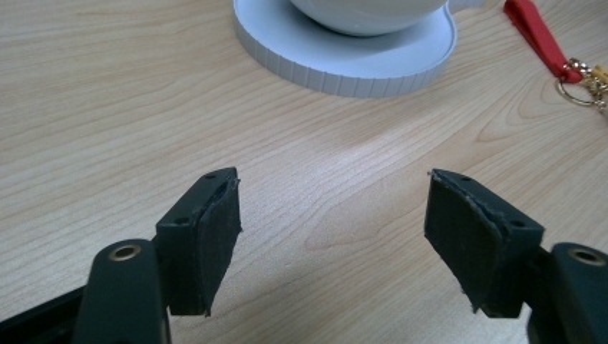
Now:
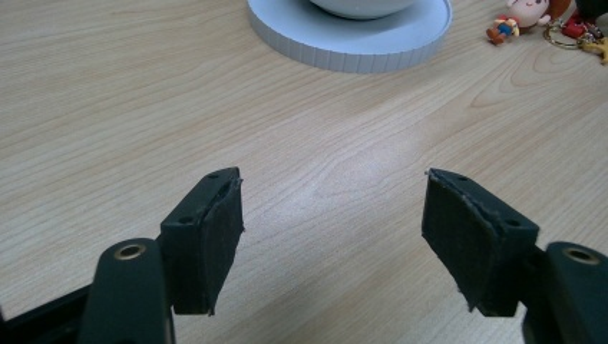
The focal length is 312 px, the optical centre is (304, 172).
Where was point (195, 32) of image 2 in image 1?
[173, 41]
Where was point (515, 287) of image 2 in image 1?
on the gripper
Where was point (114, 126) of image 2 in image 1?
[68, 154]
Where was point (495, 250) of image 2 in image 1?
on the gripper
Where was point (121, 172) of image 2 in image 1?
[72, 214]
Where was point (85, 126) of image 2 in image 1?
[32, 153]
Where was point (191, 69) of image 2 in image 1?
[166, 85]
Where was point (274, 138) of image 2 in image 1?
[258, 174]
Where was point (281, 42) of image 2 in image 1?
[270, 58]
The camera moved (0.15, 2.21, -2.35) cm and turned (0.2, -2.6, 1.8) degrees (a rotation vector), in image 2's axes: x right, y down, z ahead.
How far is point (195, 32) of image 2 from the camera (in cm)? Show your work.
In image 1: (173, 41)
Lens distortion: small
Corrected for the turn = (173, 41) rotated by (-0.2, 2.6, -1.8) degrees = (186, 48)
Shift in y = 48 - 32 = 16 px
Pixels from centre = 48 - 172 = -124 px
Depth = (focal length · move down - pixels from centre · move ahead) / shift = (312 · 2.21 - (-124) · (-2.35)) / 16 = (689.52 - 291.4) / 16 = 398.12 / 16 = 24.9 cm
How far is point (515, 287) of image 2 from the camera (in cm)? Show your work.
In image 1: it moves with the camera, so can't triangulate
Depth by eye ≈ 6.9 cm
